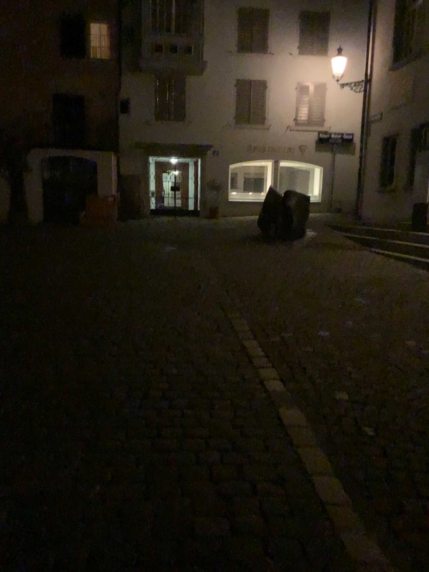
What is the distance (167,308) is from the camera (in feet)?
16.2

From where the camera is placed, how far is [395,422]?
2754 millimetres

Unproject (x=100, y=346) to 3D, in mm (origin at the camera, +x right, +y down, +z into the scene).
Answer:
(-904, 533, 3783)

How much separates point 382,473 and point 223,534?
2.91ft

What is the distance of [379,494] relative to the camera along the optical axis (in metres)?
2.13

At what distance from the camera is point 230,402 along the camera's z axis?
2.94 meters

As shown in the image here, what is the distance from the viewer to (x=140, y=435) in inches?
98.7

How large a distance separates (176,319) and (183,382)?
56.1 inches

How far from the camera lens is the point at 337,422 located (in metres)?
2.76

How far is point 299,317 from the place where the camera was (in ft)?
15.2

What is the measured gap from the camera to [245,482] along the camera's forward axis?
2178 mm

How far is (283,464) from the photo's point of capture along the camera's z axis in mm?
2328

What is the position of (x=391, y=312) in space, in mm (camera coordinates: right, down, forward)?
(1790, 334, 4773)

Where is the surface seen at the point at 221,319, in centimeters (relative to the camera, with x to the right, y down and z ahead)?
(7, 39, 461)
